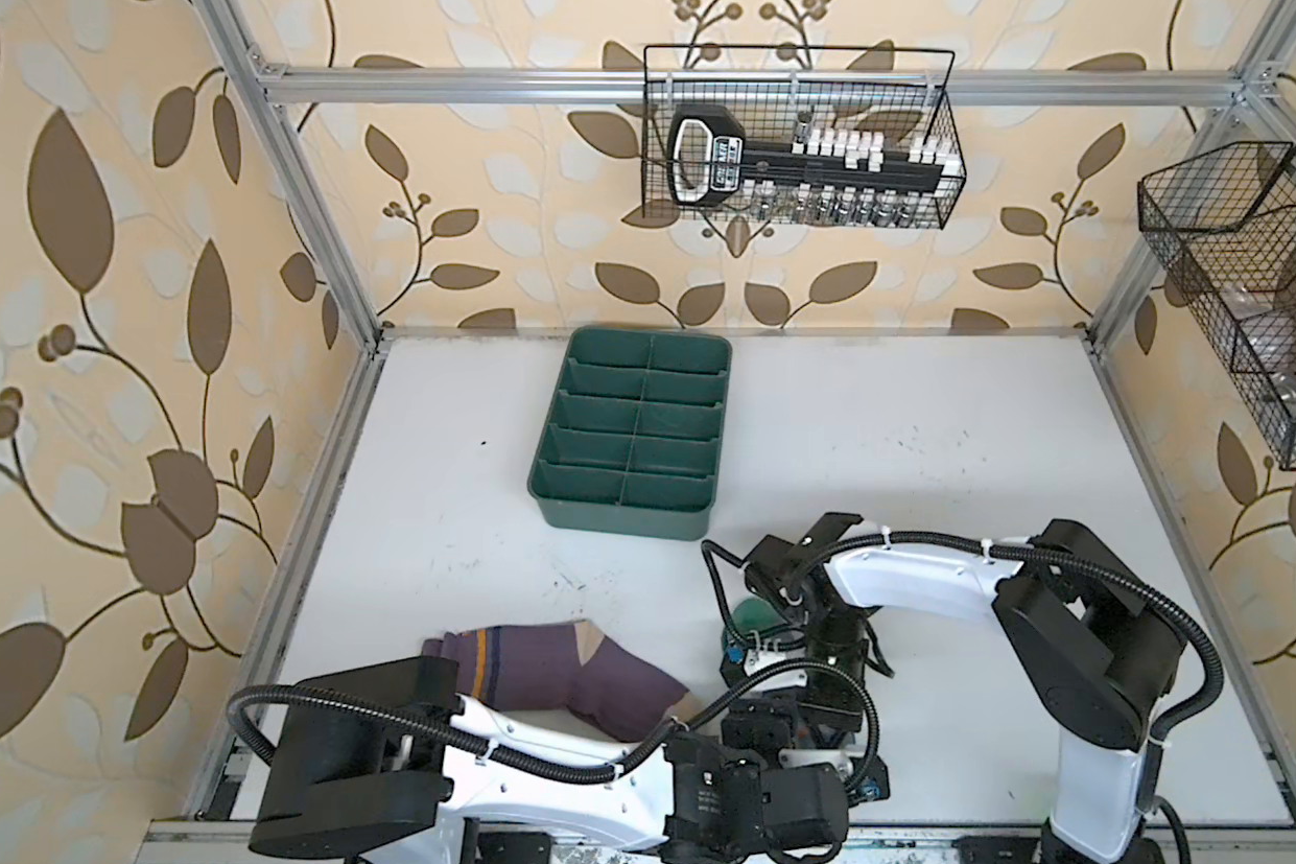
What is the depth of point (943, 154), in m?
0.835
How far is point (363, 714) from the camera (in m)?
0.413
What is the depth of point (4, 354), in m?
0.616
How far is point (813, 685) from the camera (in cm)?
77.1
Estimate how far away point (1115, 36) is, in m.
0.904
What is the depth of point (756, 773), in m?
0.589
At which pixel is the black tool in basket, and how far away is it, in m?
(713, 159), 0.847 m
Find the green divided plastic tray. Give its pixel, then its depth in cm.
(626, 448), 101.2 cm
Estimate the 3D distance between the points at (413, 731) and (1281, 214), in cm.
99.6
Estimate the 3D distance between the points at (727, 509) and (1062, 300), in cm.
64.0
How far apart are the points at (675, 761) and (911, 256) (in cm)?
83.7
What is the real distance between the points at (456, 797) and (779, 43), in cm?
84.1
